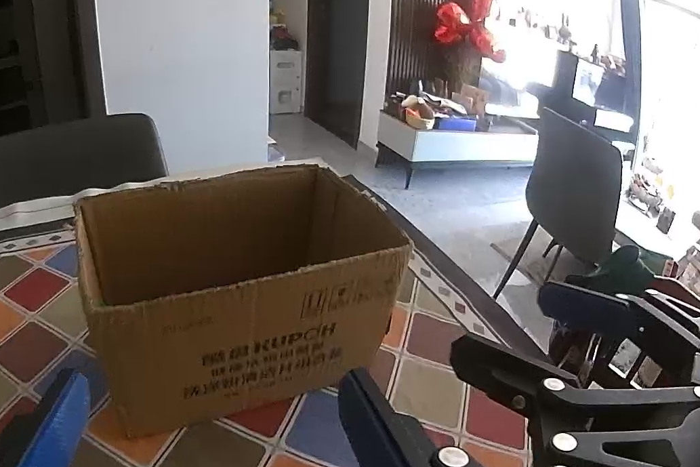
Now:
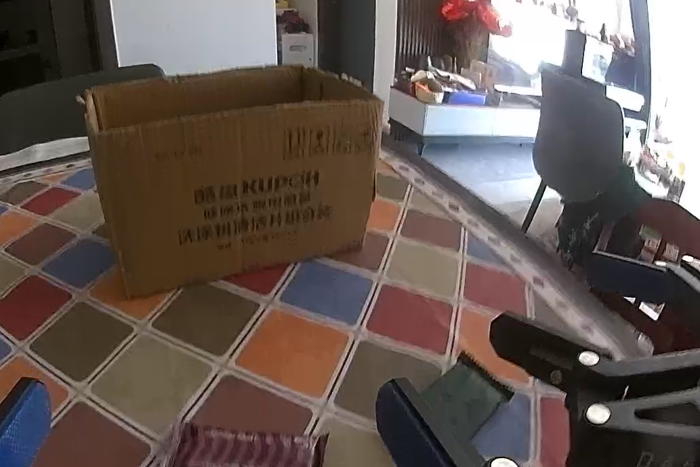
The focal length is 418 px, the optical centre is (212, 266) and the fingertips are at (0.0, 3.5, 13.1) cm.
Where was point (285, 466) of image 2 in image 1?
out of view
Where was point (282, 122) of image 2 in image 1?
[304, 286]
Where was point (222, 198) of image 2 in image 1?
[232, 359]
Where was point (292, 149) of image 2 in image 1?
[311, 308]
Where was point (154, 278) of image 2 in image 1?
[157, 423]
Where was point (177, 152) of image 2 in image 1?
[186, 324]
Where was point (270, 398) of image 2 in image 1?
out of view
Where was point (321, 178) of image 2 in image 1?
[337, 327]
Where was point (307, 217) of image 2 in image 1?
[318, 361]
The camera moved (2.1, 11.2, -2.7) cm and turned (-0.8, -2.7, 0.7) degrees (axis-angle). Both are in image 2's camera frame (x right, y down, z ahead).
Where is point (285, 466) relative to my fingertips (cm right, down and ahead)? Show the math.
In image 1: out of view, so can't triangulate
Depth by eye ~ 21.6 cm
Right of the camera ~ 4.2 cm
Down from the camera ~ 11.4 cm
From the fingertips = (right, down, depth) - fingertips = (4.2, 11.4, 21.6) - (0.0, 3.5, 13.1) = (4.2, 7.9, 8.5) cm
If I closed now, would that point be between the fingertips? no
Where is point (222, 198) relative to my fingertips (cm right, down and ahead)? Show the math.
In image 1: (232, 359)
Lens distortion: small
Corrected for the turn = (232, 359) rotated by (0.8, 2.7, -0.7) degrees = (253, 353)
Shift in y = 353 - 198 = 155 px
Pixels from centre = 353 - 266 = 87 px
Depth = (focal length * move down - pixels from centre * move ahead) / shift = (418 * 11.2 - 87 * (-2.7)) / 155 = (4681.6 - (-234.9)) / 155 = 4916.5 / 155 = 31.7 cm
Right of the camera = (x - centre x) * depth / focal length = (222 - 212) * 31.7 / 418 = 0.8 cm
Down from the camera = (y - centre y) * depth / focal length = (198 - 266) * 31.7 / 418 = -5.2 cm
From the fingertips = (right, down, depth) - fingertips = (0.8, -5.2, 31.7) - (0.0, 3.5, 13.1) = (0.8, -8.7, 18.6) cm
If I closed now, would that point be between the fingertips? no
